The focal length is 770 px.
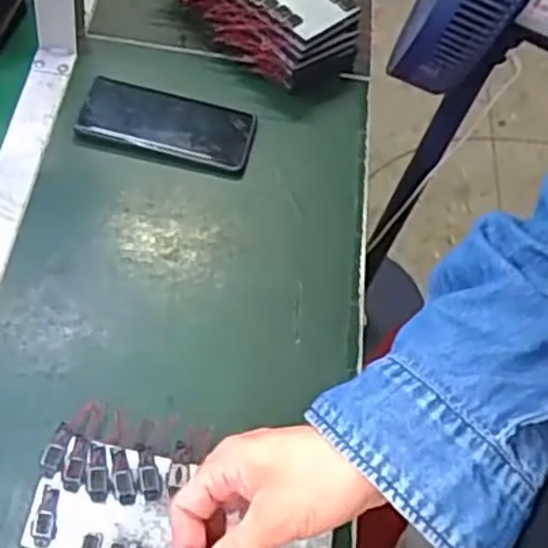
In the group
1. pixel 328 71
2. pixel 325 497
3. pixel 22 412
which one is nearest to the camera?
pixel 325 497

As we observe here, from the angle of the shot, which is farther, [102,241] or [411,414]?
[102,241]

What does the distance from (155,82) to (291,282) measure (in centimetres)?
25.2

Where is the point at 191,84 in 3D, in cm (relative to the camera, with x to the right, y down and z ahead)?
(-8.3, -18.6, 75.7)

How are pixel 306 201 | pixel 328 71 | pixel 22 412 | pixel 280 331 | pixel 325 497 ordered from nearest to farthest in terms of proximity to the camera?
pixel 325 497 → pixel 22 412 → pixel 280 331 → pixel 306 201 → pixel 328 71

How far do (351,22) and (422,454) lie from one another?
0.512m

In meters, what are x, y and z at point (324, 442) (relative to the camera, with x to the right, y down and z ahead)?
(0.024, 0.084, 0.392)

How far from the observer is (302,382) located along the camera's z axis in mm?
606

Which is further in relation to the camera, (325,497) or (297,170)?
(297,170)

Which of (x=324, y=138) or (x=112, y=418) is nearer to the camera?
(x=112, y=418)

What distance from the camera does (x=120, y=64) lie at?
29.85 inches

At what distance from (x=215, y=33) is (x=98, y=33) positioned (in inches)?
4.86

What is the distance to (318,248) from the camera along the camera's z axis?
683mm

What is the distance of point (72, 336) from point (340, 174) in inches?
11.62

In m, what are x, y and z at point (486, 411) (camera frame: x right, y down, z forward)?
(0.098, 0.065, 0.381)

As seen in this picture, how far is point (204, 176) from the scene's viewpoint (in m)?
0.698

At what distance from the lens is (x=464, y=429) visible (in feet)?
1.231

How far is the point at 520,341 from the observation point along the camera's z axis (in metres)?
0.388

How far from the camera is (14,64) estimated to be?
2.428 feet

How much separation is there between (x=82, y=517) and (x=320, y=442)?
199 mm

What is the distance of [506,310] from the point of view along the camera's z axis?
1.311 ft

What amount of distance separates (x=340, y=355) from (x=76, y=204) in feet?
0.847

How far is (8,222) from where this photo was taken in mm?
634
